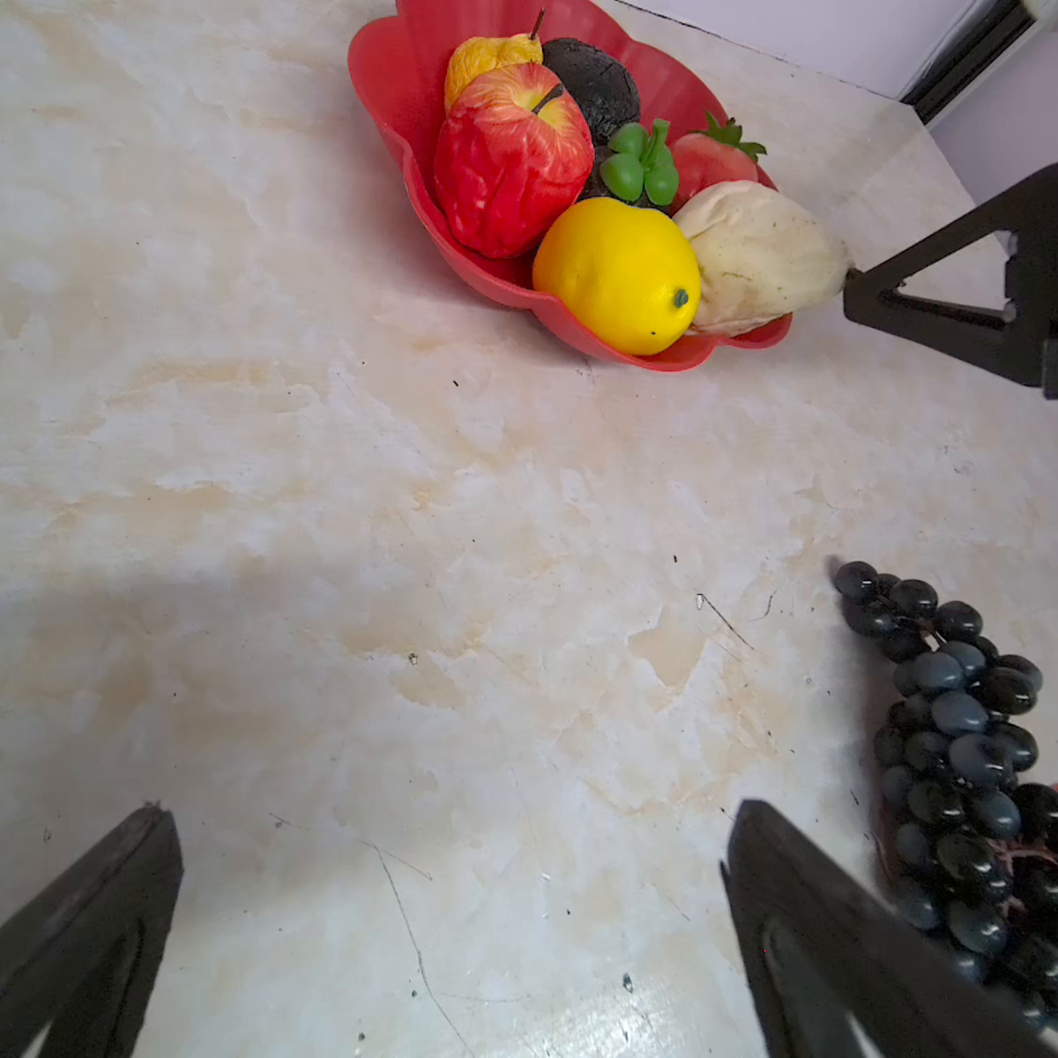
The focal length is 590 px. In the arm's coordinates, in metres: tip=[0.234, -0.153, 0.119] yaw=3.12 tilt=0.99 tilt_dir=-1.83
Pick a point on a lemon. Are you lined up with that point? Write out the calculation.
Lemon: pixel (616, 258)
Spot straight below the gripper: (329, 839)
Gap right in the picture ≈ 0.089 m
Gap up in the picture ≈ 0.199 m
Picture right, in the arm's axes = (cos(yaw), sin(yaw)) = (cos(3.12), sin(3.12)) = (-1.000, 0.022)
Picture up, in the arm's axes = (-sin(yaw), cos(yaw)) = (-0.022, -1.000)
Move = gap right * picture right + gap up * picture up = 0.089 * (-1.000, 0.022) + 0.199 * (-0.022, -1.000) = (-0.093, -0.197) m
Target = tip + move = (0.234, -0.153) + (-0.093, -0.197) = (0.141, -0.350) m
Length of the move = sqrt((-0.093)^2 + (-0.197)^2) = 0.218 m
Lined up (within 0.02 m)? 0.218 >= 0.02, so no
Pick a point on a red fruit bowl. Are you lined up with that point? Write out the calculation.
Red fruit bowl: pixel (398, 49)
Spot straight below the gripper: (329, 839)
Gap right in the picture ≈ -0.005 m (measured in the arm's xy plane; from this camera angle, the point appears right of the landing spot)
Gap up in the picture ≈ 0.312 m
Picture right, in the arm's axes = (cos(yaw), sin(yaw)) = (cos(3.12), sin(3.12)) = (-1.000, 0.022)
Picture up, in the arm's axes = (-sin(yaw), cos(yaw)) = (-0.022, -1.000)
Move = gap right * picture right + gap up * picture up = -0.005 * (-1.000, 0.022) + 0.312 * (-0.022, -1.000) = (-0.002, -0.312) m
Target = tip + move = (0.234, -0.153) + (-0.002, -0.312) = (0.232, -0.465) m
Length of the move = sqrt((-0.002)^2 + (-0.312)^2) = 0.312 m
Lined up (within 0.02 m)? 0.312 >= 0.02, so no
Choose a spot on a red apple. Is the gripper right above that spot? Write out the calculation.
Red apple: pixel (517, 156)
Spot straight below the gripper: (329, 839)
Gap right in the picture ≈ 0.048 m
Gap up in the picture ≈ 0.246 m
Picture right, in the arm's axes = (cos(yaw), sin(yaw)) = (cos(3.12), sin(3.12)) = (-1.000, 0.022)
Picture up, in the arm's axes = (-sin(yaw), cos(yaw)) = (-0.022, -1.000)
Move = gap right * picture right + gap up * picture up = 0.048 * (-1.000, 0.022) + 0.246 * (-0.022, -1.000) = (-0.053, -0.245) m
Target = tip + move = (0.234, -0.153) + (-0.053, -0.245) = (0.181, -0.398) m
Length of the move = sqrt((-0.053)^2 + (-0.245)^2) = 0.251 m
Lined up (within 0.02 m)? 0.251 >= 0.02, so no
